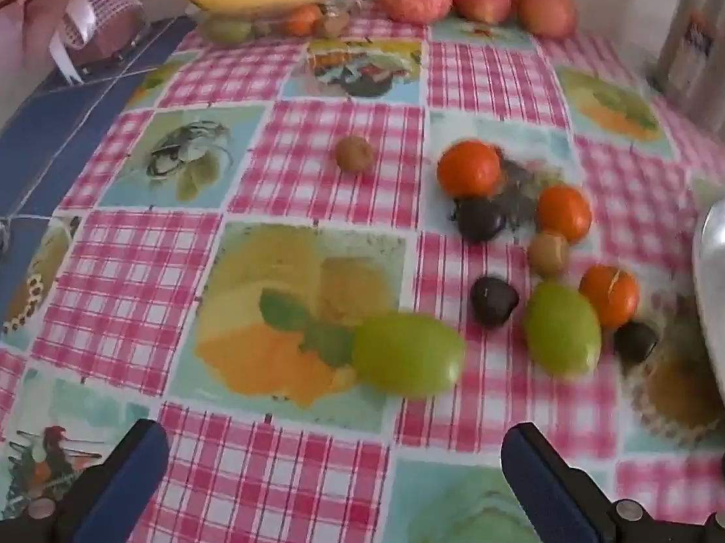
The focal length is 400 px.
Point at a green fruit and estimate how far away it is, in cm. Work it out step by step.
Location: (406, 354)
Edges: (353, 346), (462, 362)
Size in the image = sqrt((462 - 353)**2 + (362 - 346)**2) = 110 px
Actual size ~ 5.2 cm
Depth = focal length * actual size / size in the image = 400 * 5.2 / 110 = 18.9 cm
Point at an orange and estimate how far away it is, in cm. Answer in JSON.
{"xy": [613, 292], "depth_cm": 18.3}
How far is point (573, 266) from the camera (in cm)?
21.9
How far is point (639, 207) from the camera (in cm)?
24.2
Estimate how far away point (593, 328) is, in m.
0.171
